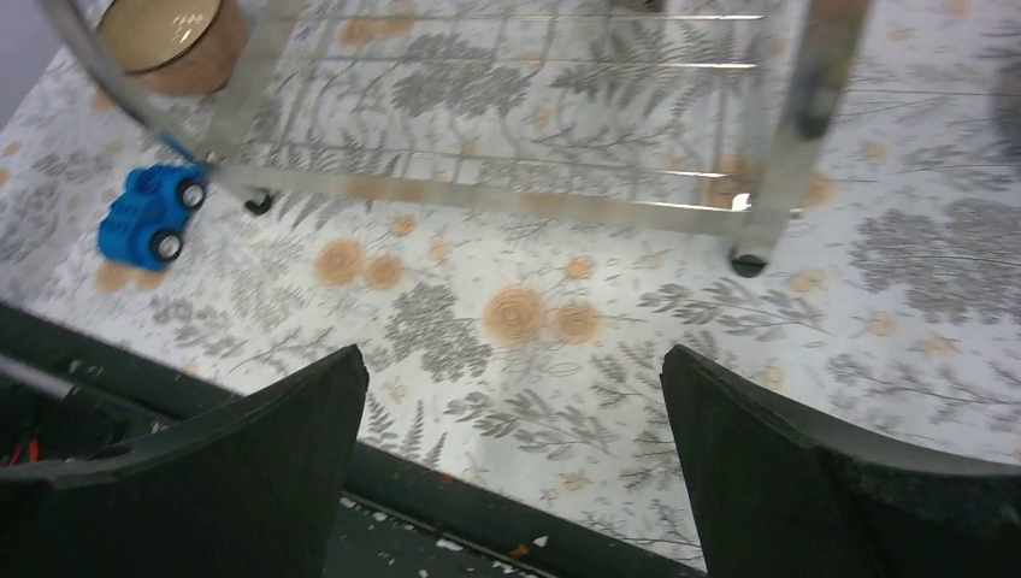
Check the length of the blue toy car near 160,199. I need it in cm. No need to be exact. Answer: 9 centimeters
